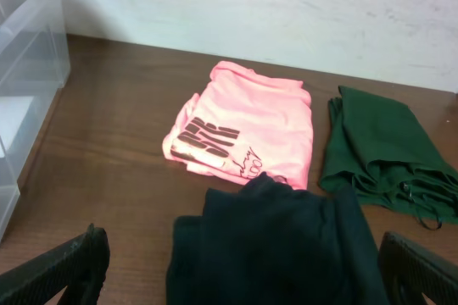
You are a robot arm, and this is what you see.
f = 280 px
1. To get the container at pixel (21, 59) centred in the shot as soon as possible, should the camera turn left or right?
a) left
b) right
a
2. To slide the container at pixel (21, 59) toward the centre of the photo, which side of it should you push on, right or left?
a) right
b) left
b
